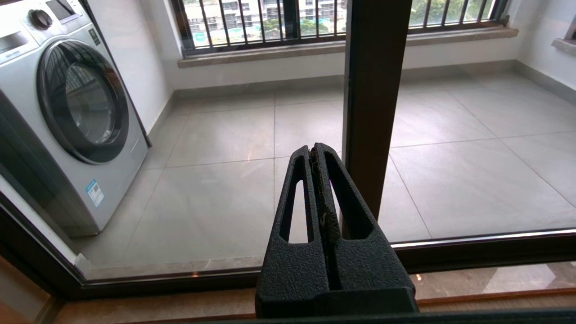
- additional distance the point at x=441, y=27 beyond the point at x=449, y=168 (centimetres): 64
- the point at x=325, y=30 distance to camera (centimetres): 195
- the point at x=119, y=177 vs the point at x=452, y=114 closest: point at x=119, y=177
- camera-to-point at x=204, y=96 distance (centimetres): 193
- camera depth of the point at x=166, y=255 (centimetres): 114
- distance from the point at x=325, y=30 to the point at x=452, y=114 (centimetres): 98
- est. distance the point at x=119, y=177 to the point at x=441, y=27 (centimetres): 224
